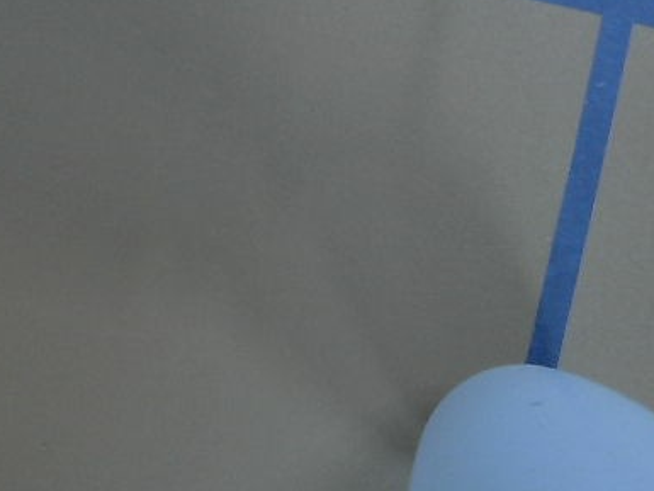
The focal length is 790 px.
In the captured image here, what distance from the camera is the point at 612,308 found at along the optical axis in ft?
0.786

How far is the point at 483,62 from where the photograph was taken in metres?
0.236

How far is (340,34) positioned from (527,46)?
57 millimetres

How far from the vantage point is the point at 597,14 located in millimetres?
235

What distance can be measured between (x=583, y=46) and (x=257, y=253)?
0.386 feet

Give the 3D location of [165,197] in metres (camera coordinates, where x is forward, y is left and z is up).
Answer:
(0.239, 0.048, 0.014)

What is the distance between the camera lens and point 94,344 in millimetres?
242

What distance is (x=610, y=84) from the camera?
0.775 feet

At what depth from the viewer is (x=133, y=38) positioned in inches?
9.33

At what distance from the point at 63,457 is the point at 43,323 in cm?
4.1

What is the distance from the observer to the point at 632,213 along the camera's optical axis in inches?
9.37

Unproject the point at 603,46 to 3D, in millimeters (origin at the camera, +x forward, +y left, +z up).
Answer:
(236, -85, 61)

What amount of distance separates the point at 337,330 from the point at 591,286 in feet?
0.258

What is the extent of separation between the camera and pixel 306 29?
0.236 metres

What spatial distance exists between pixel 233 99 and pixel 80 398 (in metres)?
0.101

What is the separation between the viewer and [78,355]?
24.2cm

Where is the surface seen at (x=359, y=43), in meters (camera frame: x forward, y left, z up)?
(0.236, -0.010, 0.061)

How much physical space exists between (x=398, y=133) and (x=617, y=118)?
2.65 inches
